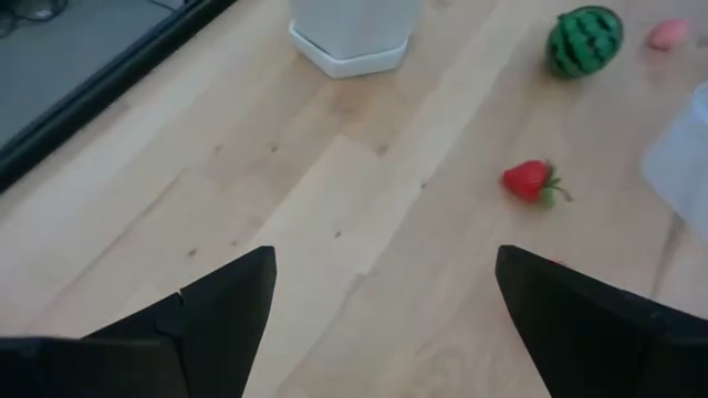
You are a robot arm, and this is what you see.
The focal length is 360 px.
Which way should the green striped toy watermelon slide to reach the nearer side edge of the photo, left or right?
right
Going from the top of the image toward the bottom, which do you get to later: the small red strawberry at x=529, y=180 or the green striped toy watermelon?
the small red strawberry
